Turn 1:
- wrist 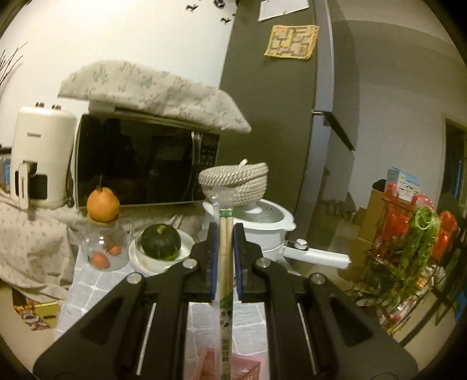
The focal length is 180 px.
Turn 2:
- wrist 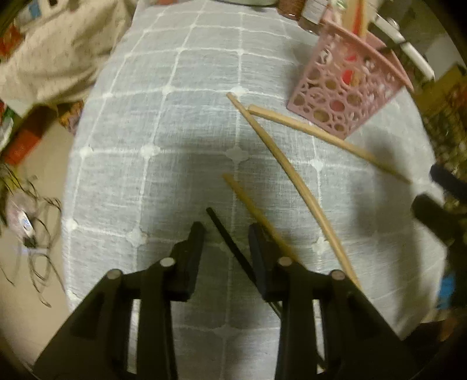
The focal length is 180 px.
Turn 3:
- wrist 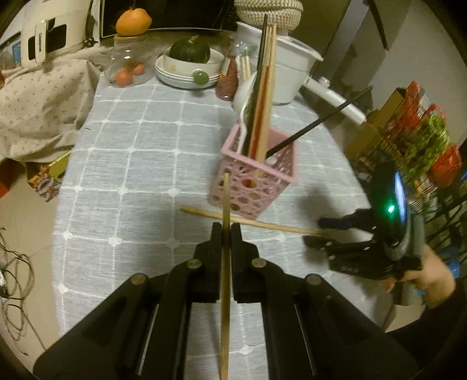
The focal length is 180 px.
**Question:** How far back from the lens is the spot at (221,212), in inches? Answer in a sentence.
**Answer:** In this image, the depth of the spot at (221,212) is roughly 9.0 in.

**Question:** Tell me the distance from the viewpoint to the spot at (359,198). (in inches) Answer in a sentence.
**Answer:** In this image, the depth of the spot at (359,198) is roughly 12.6 in.

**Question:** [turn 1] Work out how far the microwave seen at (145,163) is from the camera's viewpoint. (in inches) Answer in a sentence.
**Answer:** The microwave seen at (145,163) appears at a camera distance of 17.7 in.

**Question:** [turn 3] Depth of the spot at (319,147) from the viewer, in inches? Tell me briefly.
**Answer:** The depth of the spot at (319,147) is 14.8 in.

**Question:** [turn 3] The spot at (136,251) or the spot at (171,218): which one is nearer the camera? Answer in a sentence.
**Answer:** Looking at the spot at (136,251) and the spot at (171,218), the camera sits closer to the spot at (136,251).

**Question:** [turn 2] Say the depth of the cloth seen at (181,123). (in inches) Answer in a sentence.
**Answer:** From the lens, the cloth seen at (181,123) is about 5.6 in away.

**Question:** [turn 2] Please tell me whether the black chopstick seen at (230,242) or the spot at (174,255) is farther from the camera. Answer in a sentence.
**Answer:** Comparing the spot at (174,255) and the black chopstick seen at (230,242), the more distant object is the black chopstick seen at (230,242).

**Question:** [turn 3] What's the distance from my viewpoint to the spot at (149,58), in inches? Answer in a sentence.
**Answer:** The spot at (149,58) appears at a camera distance of 12.6 in.

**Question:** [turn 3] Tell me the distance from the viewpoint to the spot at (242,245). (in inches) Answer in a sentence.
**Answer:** The camera is separated from the spot at (242,245) by 3.7 in.

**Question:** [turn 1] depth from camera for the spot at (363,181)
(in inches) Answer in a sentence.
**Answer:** From the lens, the spot at (363,181) is about 81.4 in away.

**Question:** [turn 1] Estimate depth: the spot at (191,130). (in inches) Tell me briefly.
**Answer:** The scene depth at the spot at (191,130) is 20.3 in.

